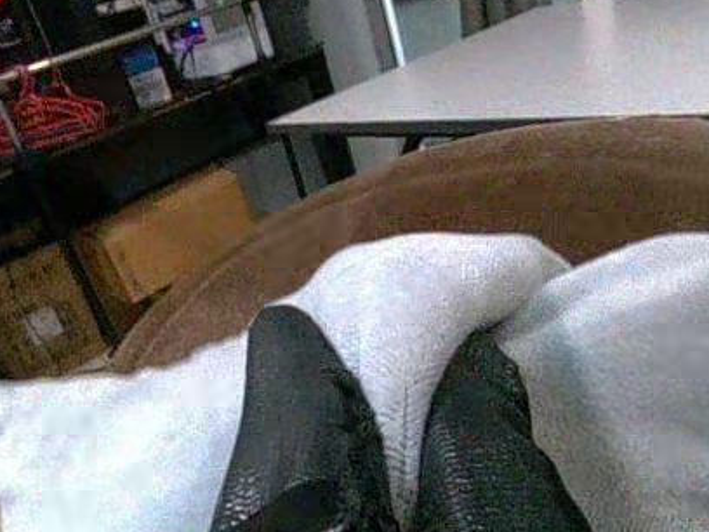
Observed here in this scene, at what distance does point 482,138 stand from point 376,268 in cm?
58.3

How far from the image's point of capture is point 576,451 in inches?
3.49

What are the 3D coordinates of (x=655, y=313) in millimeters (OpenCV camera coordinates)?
(37, 6, 87)

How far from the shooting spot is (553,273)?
10.0cm

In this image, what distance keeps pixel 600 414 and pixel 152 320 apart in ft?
2.189

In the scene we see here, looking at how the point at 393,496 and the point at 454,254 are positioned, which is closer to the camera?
the point at 393,496

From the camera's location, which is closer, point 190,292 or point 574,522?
point 574,522

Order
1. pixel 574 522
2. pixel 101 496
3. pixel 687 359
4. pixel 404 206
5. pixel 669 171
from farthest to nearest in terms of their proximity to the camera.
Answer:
pixel 404 206 → pixel 669 171 → pixel 101 496 → pixel 687 359 → pixel 574 522

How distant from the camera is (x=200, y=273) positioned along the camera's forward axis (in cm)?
71.6

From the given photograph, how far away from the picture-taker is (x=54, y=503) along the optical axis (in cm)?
11.6

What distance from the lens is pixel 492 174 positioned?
1.967ft

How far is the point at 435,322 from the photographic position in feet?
0.255

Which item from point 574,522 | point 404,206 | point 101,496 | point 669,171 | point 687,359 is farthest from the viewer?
point 404,206

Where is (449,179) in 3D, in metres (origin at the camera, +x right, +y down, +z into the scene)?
(0.082, -0.075, 0.626)

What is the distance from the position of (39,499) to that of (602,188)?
477mm

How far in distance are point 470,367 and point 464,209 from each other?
0.536m

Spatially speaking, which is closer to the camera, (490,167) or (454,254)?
(454,254)

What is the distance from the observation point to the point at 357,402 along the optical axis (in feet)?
0.225

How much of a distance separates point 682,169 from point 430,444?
483 millimetres

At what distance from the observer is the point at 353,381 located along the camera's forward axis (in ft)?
0.234

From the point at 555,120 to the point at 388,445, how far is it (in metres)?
0.634

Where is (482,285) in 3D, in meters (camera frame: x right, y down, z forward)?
(0.015, 0.003, 0.087)

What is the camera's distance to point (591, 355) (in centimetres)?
9.0
